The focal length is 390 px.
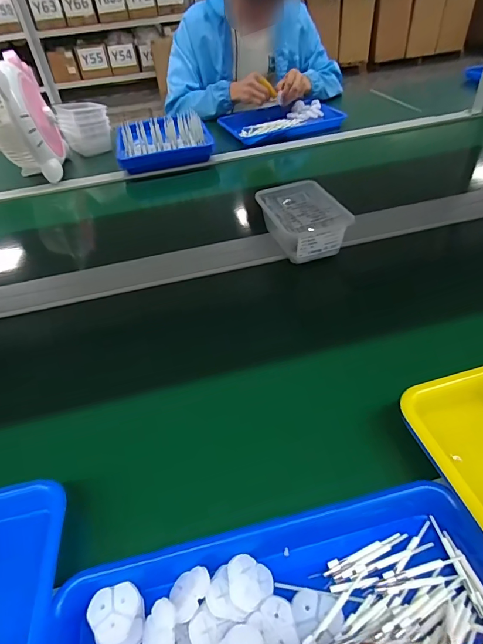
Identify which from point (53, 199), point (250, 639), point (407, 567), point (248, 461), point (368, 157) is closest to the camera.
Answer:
point (250, 639)

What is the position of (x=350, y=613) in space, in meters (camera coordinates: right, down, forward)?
(0.079, 0.210, 0.278)

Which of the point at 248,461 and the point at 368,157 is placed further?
the point at 368,157

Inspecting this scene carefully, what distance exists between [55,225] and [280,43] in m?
0.98

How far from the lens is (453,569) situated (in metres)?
0.29

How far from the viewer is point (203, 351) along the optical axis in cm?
75.5

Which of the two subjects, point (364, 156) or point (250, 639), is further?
point (364, 156)

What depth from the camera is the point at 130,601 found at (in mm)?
288

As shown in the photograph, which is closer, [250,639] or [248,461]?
[250,639]

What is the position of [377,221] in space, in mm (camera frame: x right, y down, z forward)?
(616, -454, 1740)

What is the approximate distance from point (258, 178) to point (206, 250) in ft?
3.38

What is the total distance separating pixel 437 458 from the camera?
1.084 feet

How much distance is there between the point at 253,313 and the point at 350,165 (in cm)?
126.2

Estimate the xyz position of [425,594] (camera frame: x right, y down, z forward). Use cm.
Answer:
(13.3, 19.6, 27.8)

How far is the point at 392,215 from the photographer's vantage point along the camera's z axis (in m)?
1.68

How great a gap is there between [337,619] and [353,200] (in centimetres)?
174.2

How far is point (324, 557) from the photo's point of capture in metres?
0.31

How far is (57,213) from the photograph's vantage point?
3.355 ft

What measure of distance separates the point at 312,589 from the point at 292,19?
156.7 cm

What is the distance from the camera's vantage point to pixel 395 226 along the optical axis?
167.7cm

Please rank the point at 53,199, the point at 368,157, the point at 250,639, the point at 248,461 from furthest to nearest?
the point at 368,157 → the point at 53,199 → the point at 248,461 → the point at 250,639

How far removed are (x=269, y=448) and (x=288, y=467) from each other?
4.8 cm

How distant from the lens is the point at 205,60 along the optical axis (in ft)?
4.30
